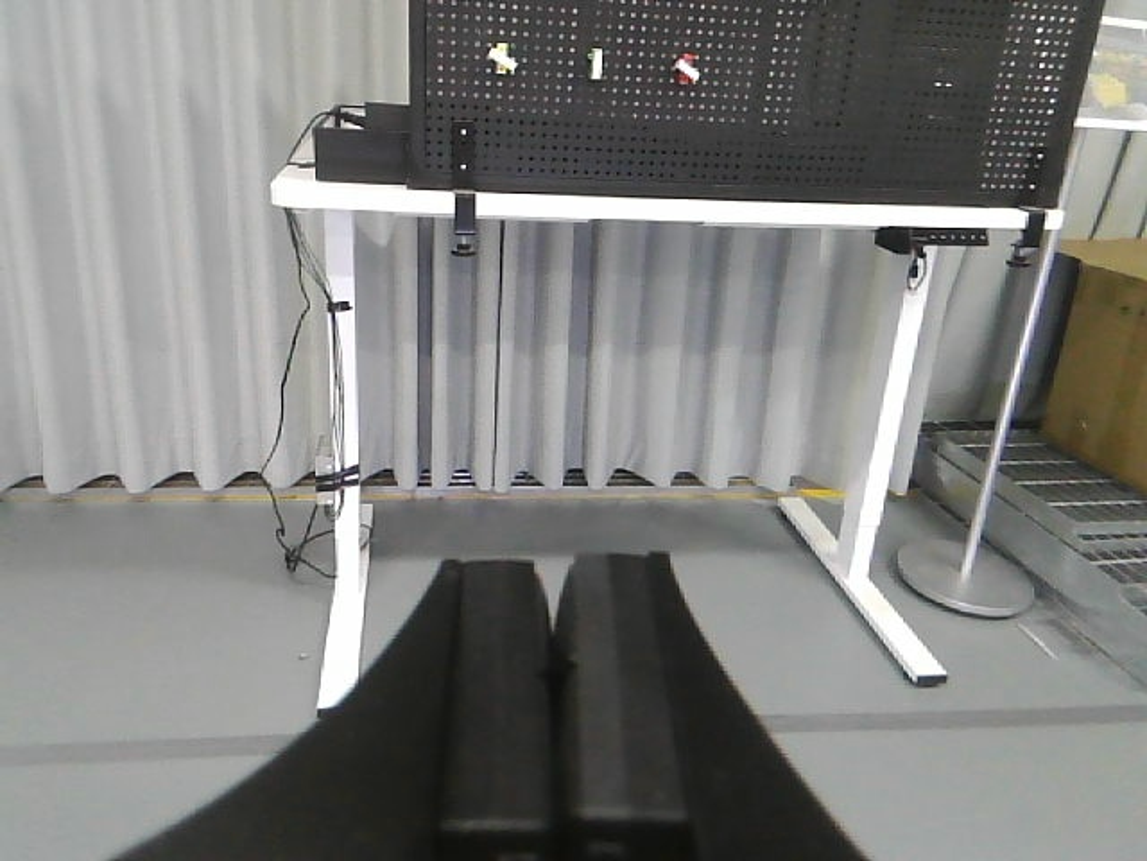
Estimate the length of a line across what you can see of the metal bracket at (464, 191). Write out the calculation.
True size ≈ 17.9 cm
Edges: (464, 121), (464, 255)
Size in the image = 255 - 121 = 134 px
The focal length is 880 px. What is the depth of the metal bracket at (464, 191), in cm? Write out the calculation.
Distance = focal length × true size / size in the image = 880 × 17.9 / 134 = 117.6 cm
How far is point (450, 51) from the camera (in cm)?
115.6
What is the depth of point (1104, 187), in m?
2.272
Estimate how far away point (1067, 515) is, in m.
1.845
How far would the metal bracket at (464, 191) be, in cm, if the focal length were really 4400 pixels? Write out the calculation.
Distance = focal length × true size / size in the image = 4400 × 17.9 / 134 = 587.8 cm
